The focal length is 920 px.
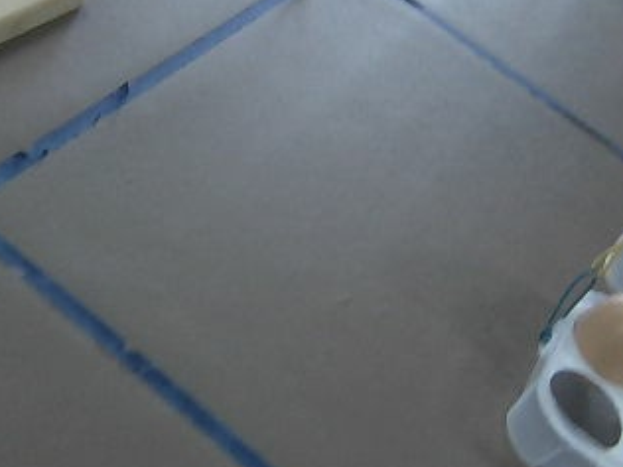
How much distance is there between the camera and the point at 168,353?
39.3cm

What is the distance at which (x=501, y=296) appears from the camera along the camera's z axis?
479 millimetres

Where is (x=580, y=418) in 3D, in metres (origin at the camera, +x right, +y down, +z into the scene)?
(0.122, 0.084, 0.421)

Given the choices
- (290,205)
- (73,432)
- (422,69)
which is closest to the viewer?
(73,432)

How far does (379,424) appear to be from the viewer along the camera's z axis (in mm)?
407

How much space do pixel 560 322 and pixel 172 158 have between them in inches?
8.22

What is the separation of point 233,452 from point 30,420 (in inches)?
3.17

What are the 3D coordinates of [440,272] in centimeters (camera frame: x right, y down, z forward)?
(6.6, 2.0, 47.4)

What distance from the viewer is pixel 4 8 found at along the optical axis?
1.537ft

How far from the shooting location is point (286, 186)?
0.476 m

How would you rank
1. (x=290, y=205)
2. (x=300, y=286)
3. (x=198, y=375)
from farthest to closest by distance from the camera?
(x=290, y=205)
(x=300, y=286)
(x=198, y=375)

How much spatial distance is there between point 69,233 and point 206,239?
0.063m

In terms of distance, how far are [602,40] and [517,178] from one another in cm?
19.2

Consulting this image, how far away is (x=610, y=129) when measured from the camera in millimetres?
606

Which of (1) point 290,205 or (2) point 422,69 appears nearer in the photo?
(1) point 290,205

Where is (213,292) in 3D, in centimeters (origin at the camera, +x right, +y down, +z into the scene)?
(-4.5, 2.7, 42.0)

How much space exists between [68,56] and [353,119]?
16.2 cm

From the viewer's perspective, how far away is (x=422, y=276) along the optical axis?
0.469 meters

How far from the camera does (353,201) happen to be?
1.592 feet

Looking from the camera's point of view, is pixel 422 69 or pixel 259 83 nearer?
pixel 259 83

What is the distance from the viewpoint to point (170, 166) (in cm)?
45.7

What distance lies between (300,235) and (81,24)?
0.171 metres

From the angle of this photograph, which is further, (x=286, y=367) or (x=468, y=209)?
(x=468, y=209)
